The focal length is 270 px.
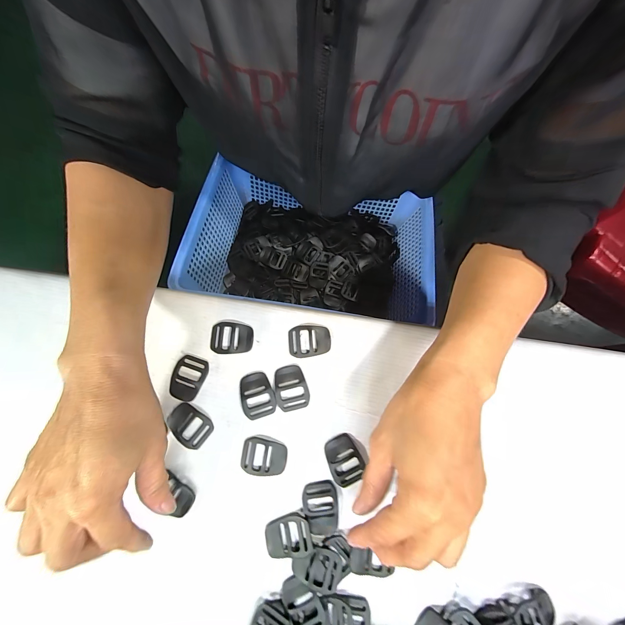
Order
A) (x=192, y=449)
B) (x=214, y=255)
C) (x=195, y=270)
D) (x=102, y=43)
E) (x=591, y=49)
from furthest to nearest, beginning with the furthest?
1. (x=214, y=255)
2. (x=195, y=270)
3. (x=192, y=449)
4. (x=102, y=43)
5. (x=591, y=49)

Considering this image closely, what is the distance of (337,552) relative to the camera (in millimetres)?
216

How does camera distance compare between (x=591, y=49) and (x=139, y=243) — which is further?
(x=139, y=243)

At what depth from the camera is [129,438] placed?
0.164 m

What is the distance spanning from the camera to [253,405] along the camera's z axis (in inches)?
9.34

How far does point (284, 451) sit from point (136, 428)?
11.8 centimetres

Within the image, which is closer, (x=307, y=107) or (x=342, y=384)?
(x=307, y=107)

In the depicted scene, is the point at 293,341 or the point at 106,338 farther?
the point at 293,341

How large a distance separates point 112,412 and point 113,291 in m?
0.080

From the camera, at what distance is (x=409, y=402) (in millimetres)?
166

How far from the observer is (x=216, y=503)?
0.225 m

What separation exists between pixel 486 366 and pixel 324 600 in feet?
0.730

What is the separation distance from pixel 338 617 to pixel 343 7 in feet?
1.316

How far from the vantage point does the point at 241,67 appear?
17.0 centimetres

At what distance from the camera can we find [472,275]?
0.681 ft

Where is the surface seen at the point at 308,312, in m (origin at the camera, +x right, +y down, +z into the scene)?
(-0.004, 0.000, 0.255)

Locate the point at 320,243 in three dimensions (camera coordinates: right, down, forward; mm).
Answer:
(12, -105, 407)

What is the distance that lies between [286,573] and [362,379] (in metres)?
0.168

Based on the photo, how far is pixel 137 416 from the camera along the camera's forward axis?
0.556 ft

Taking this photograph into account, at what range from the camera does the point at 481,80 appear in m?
0.154

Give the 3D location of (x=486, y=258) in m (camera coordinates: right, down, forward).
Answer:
(0.135, -0.042, 0.207)

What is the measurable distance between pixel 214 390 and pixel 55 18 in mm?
267

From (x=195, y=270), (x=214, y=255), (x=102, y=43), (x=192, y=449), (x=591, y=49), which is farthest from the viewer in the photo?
(x=214, y=255)
